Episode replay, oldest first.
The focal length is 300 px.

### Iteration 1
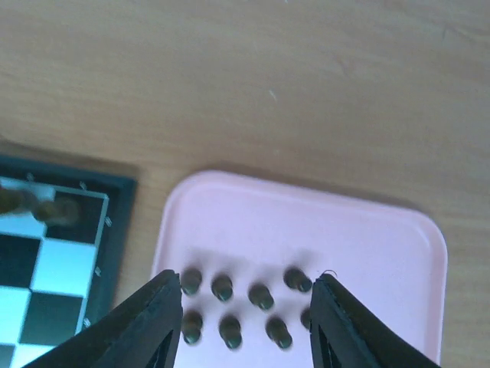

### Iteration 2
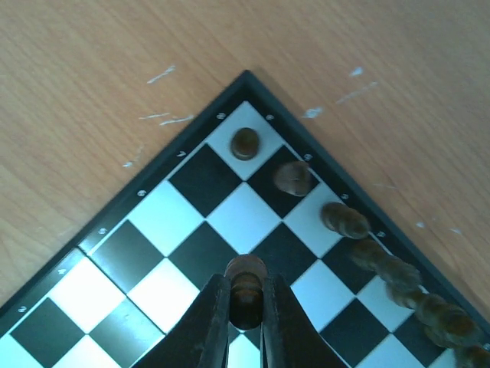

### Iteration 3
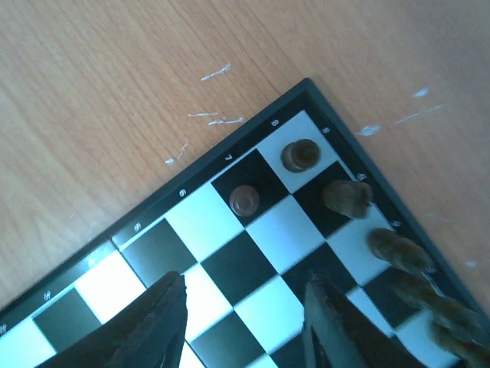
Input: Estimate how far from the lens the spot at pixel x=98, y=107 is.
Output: ~7.2 inches
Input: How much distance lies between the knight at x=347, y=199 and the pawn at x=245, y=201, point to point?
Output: ~1.8 inches
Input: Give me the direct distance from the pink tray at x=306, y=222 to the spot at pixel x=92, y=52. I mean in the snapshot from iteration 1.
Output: ~8.0 inches
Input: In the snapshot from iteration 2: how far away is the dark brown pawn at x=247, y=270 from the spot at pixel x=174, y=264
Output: ~3.3 inches
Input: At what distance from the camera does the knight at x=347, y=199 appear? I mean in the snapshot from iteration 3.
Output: ~5.1 inches
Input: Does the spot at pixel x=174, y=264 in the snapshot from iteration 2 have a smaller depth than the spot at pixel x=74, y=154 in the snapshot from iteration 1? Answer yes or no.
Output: yes
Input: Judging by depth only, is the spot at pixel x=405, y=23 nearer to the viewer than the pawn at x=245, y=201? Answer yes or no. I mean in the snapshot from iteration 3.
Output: no
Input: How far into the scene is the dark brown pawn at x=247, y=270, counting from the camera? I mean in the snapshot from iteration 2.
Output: ~4.1 inches
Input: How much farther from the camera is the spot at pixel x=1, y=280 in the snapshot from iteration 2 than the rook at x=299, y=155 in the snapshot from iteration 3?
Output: 2.1 inches
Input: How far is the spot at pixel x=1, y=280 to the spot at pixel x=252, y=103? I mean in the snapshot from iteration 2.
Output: ~7.5 inches
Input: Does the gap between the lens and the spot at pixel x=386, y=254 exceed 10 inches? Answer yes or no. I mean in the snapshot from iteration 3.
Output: no
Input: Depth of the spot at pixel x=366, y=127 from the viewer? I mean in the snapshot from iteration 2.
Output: ~7.5 inches
